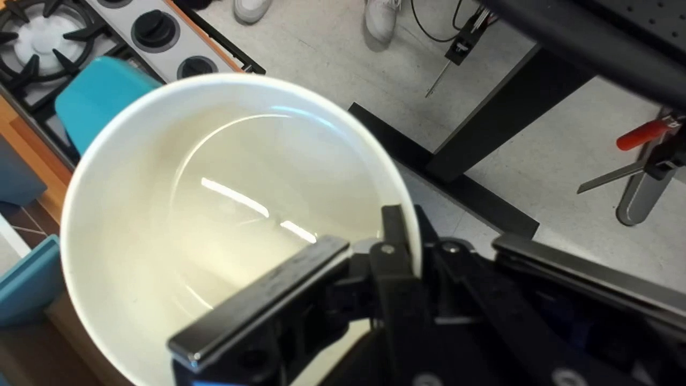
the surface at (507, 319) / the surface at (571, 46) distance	439 millimeters
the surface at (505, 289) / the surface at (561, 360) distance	25 millimeters
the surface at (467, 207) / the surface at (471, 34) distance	630 millimeters
